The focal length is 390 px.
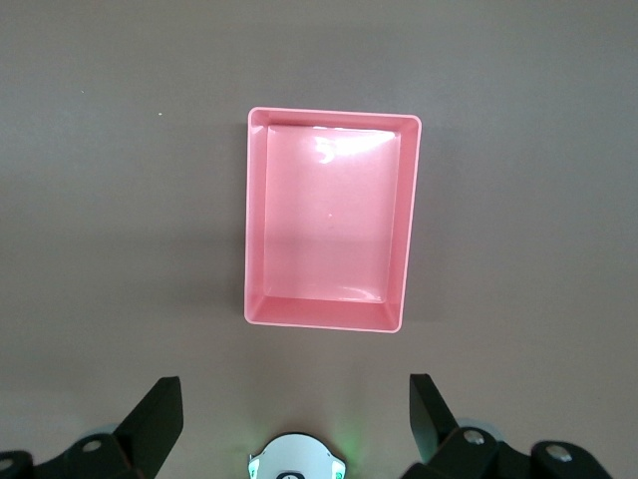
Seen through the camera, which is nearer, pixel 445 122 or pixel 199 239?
pixel 445 122

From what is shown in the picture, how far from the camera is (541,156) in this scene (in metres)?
0.623

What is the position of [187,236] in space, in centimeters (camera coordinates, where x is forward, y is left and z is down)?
(67.1, 23.2, -0.9)

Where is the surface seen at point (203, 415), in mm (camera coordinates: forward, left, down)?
(737, 225, 335)

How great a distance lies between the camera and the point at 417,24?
1.947 ft

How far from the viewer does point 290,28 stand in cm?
60.2

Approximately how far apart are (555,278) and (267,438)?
1.984 feet

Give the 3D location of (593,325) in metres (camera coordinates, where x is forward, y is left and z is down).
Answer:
(0.675, -0.482, 0.150)

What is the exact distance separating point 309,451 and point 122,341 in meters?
0.405

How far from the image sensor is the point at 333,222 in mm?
658

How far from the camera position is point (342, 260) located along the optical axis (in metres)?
0.670

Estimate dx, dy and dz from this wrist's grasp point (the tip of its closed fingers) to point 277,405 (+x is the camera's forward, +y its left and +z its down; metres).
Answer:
(0.563, 0.071, 0.251)

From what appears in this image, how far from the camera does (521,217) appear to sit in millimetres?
643

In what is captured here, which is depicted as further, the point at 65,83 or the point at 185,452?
the point at 185,452

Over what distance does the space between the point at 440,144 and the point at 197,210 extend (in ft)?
1.377

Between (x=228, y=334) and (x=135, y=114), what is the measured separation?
0.411 meters

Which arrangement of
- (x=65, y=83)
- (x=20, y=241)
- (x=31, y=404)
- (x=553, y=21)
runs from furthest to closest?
(x=31, y=404) → (x=20, y=241) → (x=65, y=83) → (x=553, y=21)

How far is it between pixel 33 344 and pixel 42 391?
0.321 ft

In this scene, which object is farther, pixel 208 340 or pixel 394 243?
pixel 208 340

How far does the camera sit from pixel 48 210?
67.0cm

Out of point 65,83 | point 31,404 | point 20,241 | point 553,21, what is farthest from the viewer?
point 31,404

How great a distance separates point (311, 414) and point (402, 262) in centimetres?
35.5

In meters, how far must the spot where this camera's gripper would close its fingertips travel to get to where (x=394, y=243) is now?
0.500

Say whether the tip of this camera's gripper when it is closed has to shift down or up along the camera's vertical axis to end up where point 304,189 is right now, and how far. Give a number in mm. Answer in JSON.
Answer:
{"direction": "up", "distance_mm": 147}

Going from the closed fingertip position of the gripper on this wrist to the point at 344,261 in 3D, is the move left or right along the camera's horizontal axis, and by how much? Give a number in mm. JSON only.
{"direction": "right", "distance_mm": 51}

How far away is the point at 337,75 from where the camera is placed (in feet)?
2.009

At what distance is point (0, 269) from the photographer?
695mm
